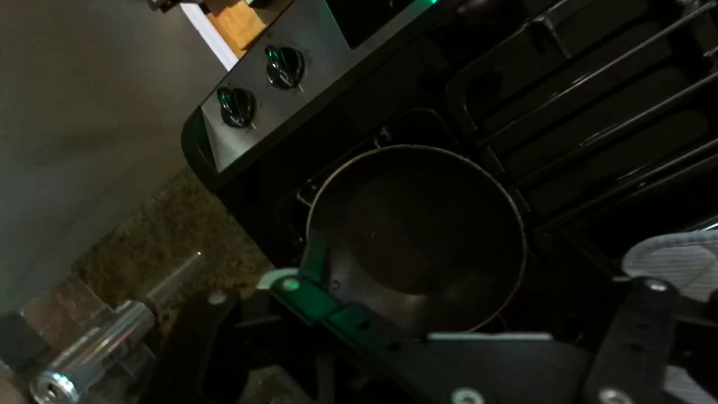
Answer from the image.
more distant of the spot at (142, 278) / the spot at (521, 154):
spot at (142, 278)
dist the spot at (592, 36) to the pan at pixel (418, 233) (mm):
234
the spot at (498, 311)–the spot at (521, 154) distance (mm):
153
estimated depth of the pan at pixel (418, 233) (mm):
421
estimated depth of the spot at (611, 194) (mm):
393
